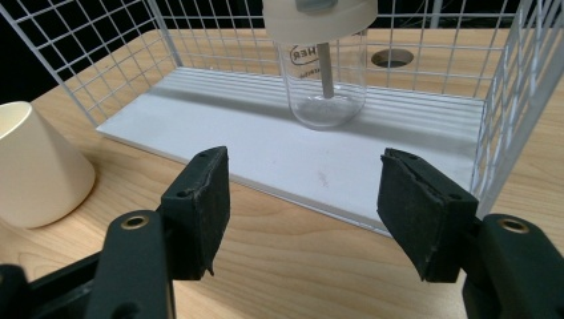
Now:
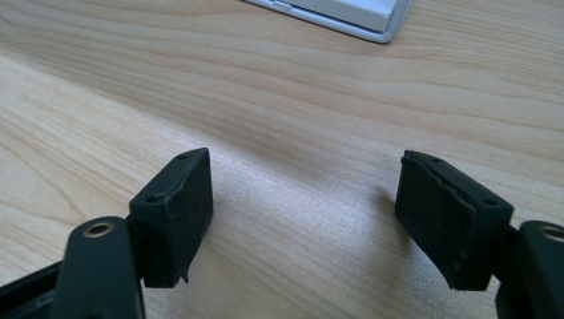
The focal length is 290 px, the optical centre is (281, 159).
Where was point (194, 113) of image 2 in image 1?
out of view
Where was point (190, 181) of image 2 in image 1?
on the gripper
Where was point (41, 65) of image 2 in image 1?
[199, 287]
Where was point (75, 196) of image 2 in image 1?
out of view
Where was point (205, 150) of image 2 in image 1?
on the gripper
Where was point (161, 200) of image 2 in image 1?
on the gripper
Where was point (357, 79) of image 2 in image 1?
[440, 298]
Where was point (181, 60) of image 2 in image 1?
[296, 280]
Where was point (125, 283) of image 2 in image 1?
on the gripper
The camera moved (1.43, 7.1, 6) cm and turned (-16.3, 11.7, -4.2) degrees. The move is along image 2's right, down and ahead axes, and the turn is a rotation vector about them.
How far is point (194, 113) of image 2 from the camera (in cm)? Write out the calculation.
Same point in image 1: out of view, so can't triangulate
Depth by eye ~ 12.6 cm
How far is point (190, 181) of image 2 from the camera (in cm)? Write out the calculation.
Same point in image 1: it moves with the camera, so can't triangulate
Depth by eye ~ 7.6 cm
